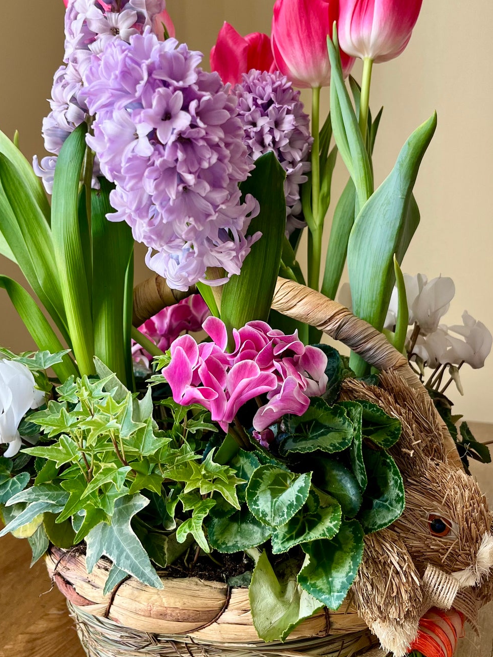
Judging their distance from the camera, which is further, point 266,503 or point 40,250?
point 40,250

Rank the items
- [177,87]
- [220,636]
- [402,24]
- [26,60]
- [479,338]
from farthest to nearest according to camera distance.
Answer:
[26,60], [479,338], [402,24], [220,636], [177,87]

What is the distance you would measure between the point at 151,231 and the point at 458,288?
1149 mm

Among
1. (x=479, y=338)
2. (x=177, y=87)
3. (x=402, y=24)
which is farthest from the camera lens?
(x=479, y=338)

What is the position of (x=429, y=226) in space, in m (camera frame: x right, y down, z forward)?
(0.34, -0.19, 1.41)

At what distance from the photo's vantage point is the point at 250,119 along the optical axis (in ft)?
1.85

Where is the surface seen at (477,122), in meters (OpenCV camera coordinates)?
(0.41, -0.36, 1.33)

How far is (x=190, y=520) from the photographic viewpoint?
0.42m

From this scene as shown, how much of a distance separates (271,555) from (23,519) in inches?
5.7

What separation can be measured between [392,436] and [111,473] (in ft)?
0.53

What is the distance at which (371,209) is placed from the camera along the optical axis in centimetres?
50

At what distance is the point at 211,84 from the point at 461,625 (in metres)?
0.36

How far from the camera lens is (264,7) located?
1491mm

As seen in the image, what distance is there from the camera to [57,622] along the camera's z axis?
0.65m

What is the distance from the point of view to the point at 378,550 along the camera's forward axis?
43 centimetres

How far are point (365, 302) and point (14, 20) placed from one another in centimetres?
101

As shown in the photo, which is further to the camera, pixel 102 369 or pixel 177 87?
pixel 102 369

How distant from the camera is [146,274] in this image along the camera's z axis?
65.3 inches

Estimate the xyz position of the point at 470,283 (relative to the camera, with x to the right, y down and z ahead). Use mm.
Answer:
(418, -84, 1410)

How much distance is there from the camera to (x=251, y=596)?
41 cm

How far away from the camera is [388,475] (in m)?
0.43

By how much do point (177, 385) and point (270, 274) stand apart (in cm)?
9

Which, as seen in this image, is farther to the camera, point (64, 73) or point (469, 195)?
point (469, 195)
